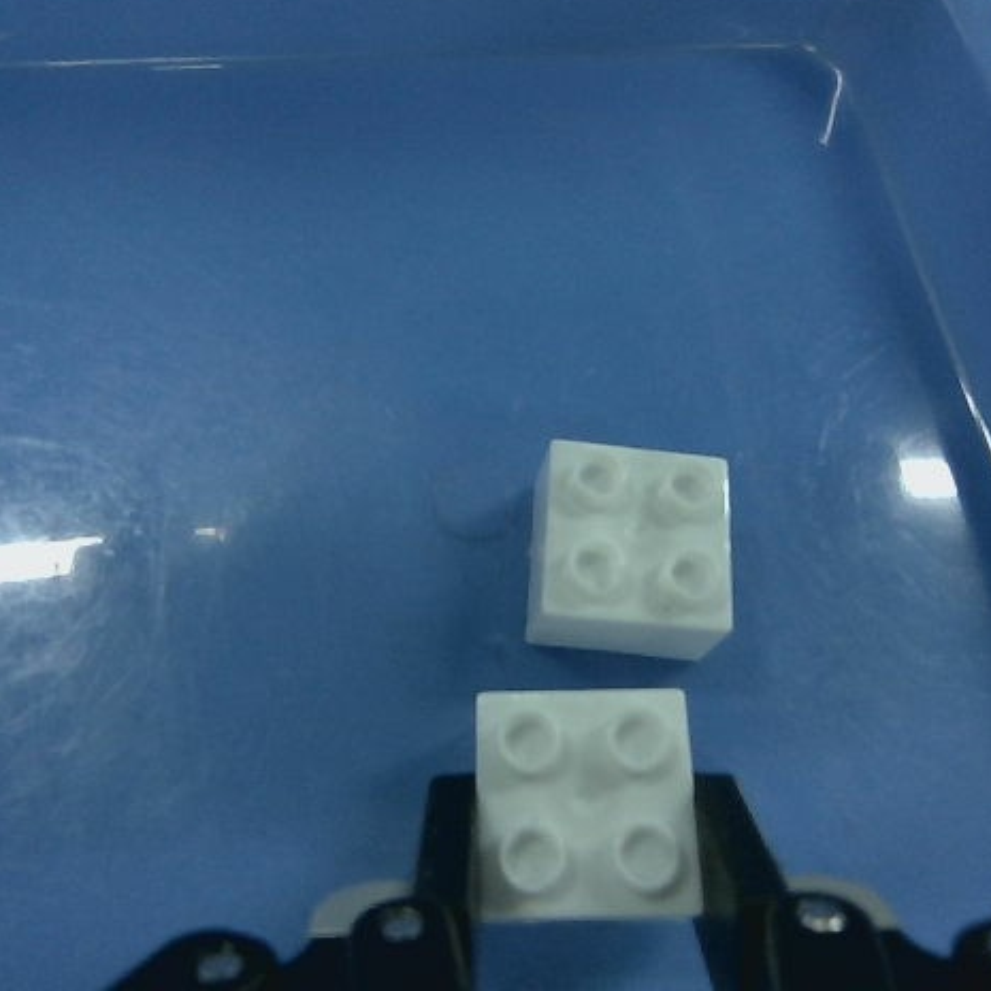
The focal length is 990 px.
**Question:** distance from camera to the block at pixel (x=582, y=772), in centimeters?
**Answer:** 14.3

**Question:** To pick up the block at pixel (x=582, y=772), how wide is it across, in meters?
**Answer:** 0.031

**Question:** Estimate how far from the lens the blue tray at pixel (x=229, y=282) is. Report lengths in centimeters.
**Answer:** 20.0

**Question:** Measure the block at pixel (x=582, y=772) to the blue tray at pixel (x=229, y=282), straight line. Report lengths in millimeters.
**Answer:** 121

